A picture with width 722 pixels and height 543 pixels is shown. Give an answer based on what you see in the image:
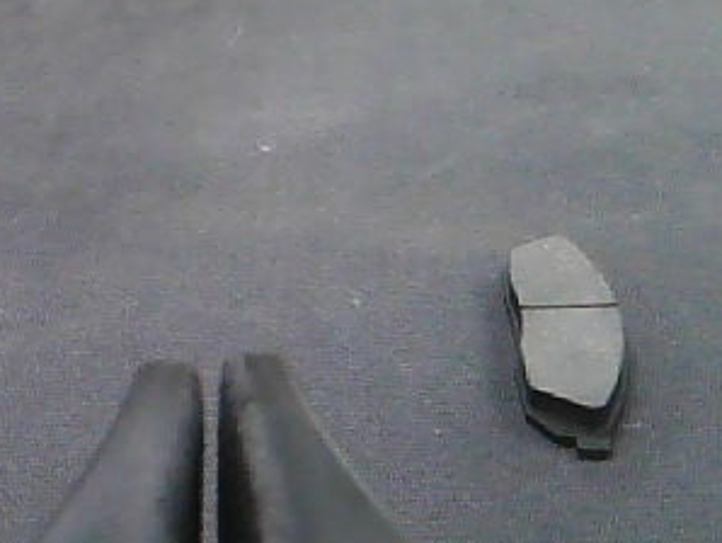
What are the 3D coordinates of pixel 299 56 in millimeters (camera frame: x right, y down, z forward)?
(-35, -124, 688)

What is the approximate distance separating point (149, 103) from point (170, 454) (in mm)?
552

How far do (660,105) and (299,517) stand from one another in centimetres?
54.1

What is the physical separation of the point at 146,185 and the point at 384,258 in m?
0.13

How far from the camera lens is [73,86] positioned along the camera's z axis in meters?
0.66

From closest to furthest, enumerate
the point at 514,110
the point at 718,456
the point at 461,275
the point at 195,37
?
the point at 718,456 → the point at 461,275 → the point at 514,110 → the point at 195,37

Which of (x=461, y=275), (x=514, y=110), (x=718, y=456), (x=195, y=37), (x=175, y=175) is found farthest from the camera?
(x=195, y=37)

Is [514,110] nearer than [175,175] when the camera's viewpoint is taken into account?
No

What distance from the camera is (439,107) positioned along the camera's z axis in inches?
24.23

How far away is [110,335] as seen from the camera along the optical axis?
0.45 metres

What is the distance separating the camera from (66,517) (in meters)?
0.09

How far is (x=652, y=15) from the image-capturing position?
715 mm

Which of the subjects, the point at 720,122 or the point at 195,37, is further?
the point at 195,37

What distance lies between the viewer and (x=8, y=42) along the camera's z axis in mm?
737

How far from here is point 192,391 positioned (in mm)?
118

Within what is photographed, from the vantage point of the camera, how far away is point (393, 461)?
1.264 feet

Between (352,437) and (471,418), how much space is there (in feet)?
0.13

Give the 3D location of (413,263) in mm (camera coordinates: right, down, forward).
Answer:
(20, -3, 485)

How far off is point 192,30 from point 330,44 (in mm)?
96

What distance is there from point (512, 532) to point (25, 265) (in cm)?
23.8

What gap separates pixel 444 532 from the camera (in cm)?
36.1

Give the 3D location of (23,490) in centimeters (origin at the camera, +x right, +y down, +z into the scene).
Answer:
(-10.6, 6.9, 37.7)
